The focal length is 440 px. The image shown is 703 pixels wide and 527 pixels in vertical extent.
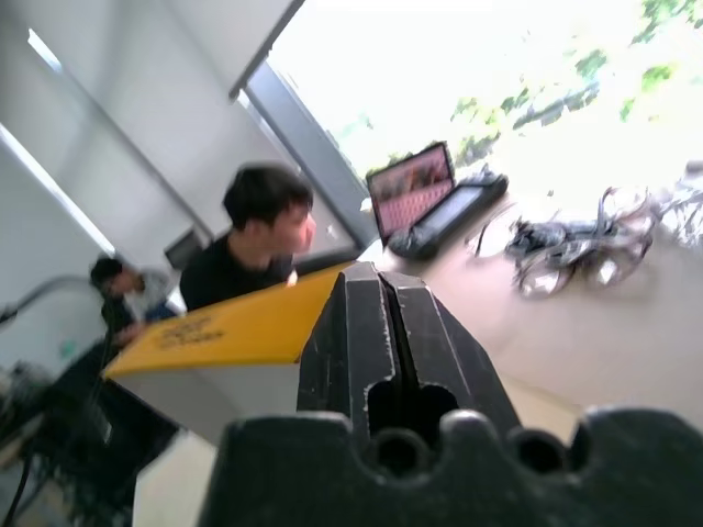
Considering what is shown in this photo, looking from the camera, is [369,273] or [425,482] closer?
[425,482]

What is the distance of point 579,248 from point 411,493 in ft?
1.370

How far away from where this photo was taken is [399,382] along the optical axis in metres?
0.069

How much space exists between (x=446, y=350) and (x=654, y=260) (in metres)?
0.378

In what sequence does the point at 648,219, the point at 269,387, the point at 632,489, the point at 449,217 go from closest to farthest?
the point at 632,489
the point at 269,387
the point at 648,219
the point at 449,217

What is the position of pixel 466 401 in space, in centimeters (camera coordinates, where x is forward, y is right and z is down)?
(6.8, 1.9, 2.2)

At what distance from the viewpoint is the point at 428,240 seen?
660mm

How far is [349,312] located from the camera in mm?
76

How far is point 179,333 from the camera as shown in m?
0.232

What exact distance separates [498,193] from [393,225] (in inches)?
11.08

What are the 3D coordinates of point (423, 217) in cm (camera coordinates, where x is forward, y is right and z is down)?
(76.6, 13.6, -7.9)

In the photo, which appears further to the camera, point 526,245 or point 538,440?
point 526,245

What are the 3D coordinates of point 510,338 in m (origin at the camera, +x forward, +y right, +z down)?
(0.397, 0.151, 0.070)

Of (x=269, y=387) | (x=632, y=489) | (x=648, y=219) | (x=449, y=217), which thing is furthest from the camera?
(x=449, y=217)

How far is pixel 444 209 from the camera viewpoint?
741 mm

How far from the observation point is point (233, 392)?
18.7 centimetres

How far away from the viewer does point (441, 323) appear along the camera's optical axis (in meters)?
0.076

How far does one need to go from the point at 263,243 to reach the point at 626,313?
0.712 meters

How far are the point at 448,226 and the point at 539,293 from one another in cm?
25.9

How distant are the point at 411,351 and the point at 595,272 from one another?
1.290 feet

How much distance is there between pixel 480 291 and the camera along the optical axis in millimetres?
501

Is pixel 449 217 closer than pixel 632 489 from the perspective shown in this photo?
No

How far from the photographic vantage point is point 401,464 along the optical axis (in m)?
0.060
